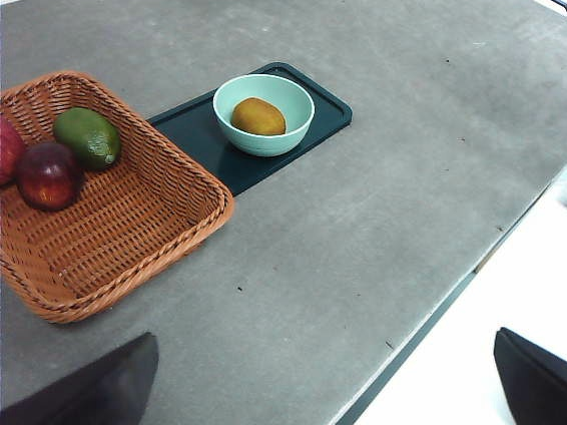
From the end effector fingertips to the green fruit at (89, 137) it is four hundred forty-seven millimetres.
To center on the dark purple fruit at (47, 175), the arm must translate left.
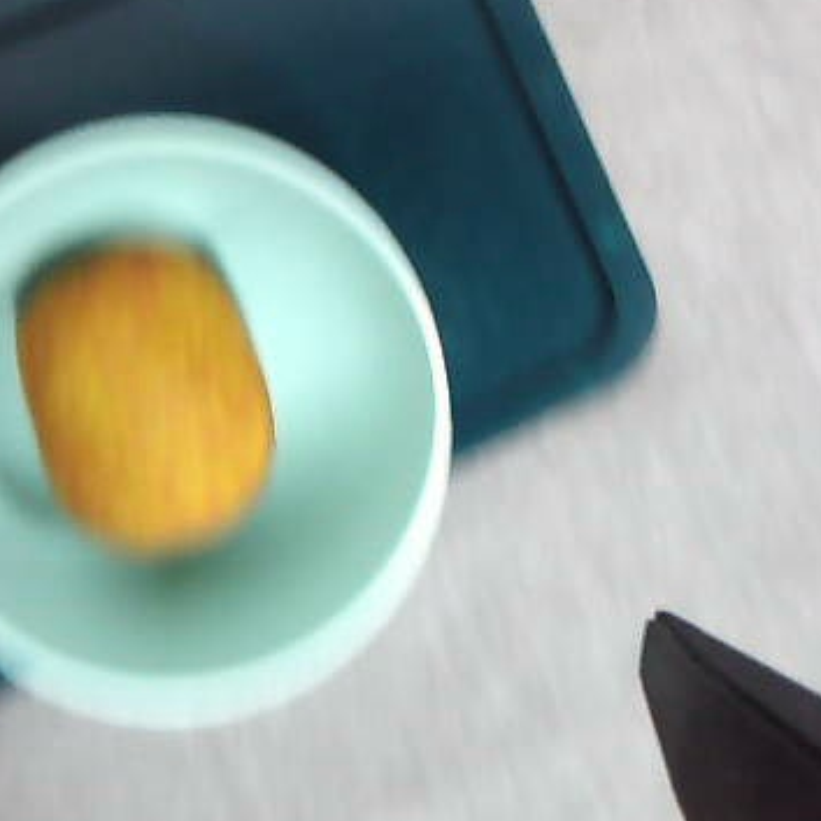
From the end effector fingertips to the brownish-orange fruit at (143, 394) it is one hundred twenty-two millimetres.
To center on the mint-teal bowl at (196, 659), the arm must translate left.
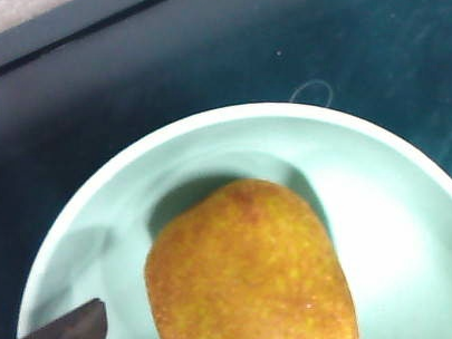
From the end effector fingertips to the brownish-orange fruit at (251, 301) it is eighteen millimetres.
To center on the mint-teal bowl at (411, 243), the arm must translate right.
